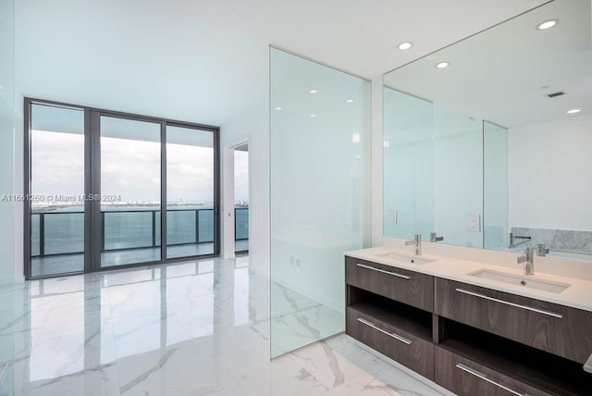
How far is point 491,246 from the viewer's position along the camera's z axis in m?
2.23

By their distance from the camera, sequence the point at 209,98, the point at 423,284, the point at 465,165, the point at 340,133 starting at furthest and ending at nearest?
1. the point at 209,98
2. the point at 340,133
3. the point at 465,165
4. the point at 423,284

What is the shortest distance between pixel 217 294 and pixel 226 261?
79.6 inches

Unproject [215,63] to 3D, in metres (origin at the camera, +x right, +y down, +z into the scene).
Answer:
(-0.88, -1.48, 3.23)

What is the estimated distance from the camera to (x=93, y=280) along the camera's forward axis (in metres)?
4.57

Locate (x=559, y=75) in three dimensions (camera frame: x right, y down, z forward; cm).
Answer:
(174, -81, 194)

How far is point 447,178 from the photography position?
2.58 meters

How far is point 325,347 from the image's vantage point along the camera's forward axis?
8.48ft

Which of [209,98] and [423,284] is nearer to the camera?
[423,284]

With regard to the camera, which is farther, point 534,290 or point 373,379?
point 373,379

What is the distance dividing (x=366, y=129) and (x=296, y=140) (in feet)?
2.98

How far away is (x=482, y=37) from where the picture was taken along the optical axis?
2266mm

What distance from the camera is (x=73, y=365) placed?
7.43 feet

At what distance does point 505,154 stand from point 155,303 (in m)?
3.92

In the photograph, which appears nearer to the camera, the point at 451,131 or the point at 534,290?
the point at 534,290

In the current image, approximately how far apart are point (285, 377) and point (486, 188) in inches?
82.8

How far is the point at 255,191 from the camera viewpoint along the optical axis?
4.99m

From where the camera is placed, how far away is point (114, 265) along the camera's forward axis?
17.4 feet

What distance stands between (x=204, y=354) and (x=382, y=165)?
239 cm

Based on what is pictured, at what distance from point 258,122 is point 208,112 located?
1.08 meters

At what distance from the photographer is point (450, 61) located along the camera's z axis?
2.50 meters

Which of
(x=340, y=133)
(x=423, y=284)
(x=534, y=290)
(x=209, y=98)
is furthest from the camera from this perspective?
(x=209, y=98)

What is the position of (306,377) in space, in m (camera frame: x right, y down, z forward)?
(0.08, 1.30, 2.12)
